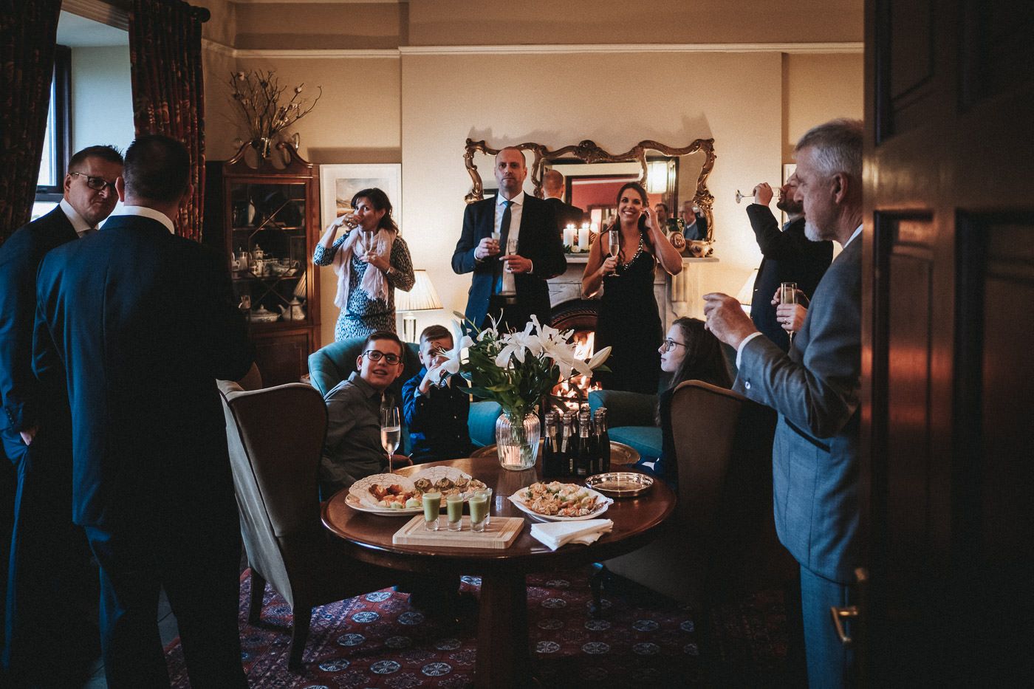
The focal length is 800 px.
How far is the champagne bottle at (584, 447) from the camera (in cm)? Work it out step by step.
Edge pixels: (584, 409), (584, 477)
Real size ≈ 22.6 cm
Size in pixels = 477 − 409 = 68 px
Distance = focal length × real size ÷ size in pixels = 800 × 22.6 ÷ 68 = 265.9 cm
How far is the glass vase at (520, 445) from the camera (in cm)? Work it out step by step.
Edge pixels: (529, 413), (529, 469)
Real size ≈ 19.0 cm
Size in pixels = 469 − 413 = 56 px
Distance = focal length × real size ÷ size in pixels = 800 × 19.0 ÷ 56 = 271.4 cm
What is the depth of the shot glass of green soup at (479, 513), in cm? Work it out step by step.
Edge pixels: (479, 494), (479, 531)
Real size ≈ 9.5 cm
Size in pixels = 531 − 494 = 37 px
Distance = focal length × real size ÷ size in pixels = 800 × 9.5 ÷ 37 = 205.4 cm
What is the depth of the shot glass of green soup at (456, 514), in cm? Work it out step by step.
Edge pixels: (454, 495), (454, 530)
Real size ≈ 9.0 cm
Size in pixels = 530 − 495 = 35 px
Distance = focal length × real size ÷ size in pixels = 800 × 9.0 ÷ 35 = 205.7 cm
